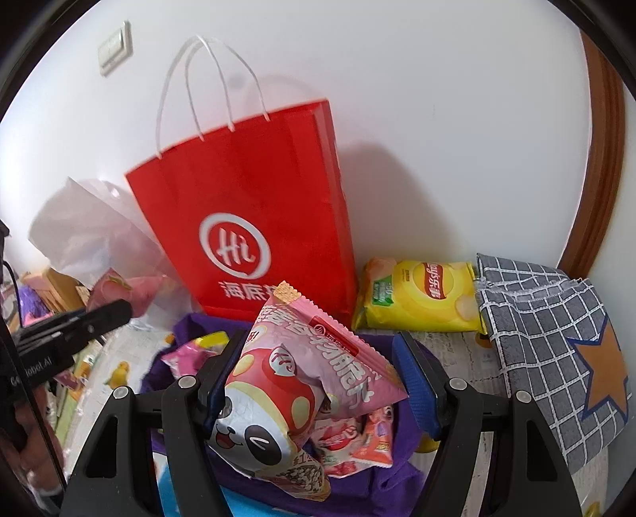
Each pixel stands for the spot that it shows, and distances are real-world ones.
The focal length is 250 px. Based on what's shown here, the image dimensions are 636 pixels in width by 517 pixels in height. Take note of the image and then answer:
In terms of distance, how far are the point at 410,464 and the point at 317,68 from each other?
1.390ft

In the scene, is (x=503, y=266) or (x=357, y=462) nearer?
(x=357, y=462)

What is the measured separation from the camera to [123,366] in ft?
1.013

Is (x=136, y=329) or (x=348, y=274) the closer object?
(x=348, y=274)

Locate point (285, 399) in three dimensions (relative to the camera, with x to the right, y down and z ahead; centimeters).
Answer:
(-1.1, 3.9, 6.6)

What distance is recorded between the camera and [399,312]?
28.8 cm

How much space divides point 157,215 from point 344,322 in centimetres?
25.6

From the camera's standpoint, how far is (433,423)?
0.062 meters

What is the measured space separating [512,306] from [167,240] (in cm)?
44.3

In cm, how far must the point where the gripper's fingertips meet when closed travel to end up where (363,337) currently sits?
15.9

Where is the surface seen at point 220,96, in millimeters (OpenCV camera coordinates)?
(-136, -229, 243)

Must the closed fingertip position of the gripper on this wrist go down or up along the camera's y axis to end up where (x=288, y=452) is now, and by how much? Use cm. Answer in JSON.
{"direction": "down", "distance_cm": 1.9}

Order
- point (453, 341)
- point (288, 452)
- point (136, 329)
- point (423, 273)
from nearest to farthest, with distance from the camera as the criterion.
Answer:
1. point (288, 452)
2. point (453, 341)
3. point (423, 273)
4. point (136, 329)

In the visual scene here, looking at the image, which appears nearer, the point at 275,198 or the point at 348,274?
the point at 275,198

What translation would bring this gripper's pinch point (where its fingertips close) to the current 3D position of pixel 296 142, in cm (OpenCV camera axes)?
(-1.9, -12.5, 2.4)

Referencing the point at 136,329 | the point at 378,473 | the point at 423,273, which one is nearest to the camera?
the point at 378,473

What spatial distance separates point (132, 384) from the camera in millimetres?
281

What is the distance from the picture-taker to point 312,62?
0.212m

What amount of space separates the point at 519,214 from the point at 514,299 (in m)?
0.140

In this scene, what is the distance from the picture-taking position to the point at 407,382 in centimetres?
9.0

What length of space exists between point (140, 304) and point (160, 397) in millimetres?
112

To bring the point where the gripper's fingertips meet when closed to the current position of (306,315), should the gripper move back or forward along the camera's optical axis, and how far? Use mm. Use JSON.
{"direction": "back", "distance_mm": 22}

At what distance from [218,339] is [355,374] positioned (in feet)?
0.759

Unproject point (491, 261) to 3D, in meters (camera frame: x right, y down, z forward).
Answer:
(0.265, -0.015, 0.320)

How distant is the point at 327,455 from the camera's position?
0.612 ft

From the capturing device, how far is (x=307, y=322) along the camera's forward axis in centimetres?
10.4

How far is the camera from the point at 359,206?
0.332 metres
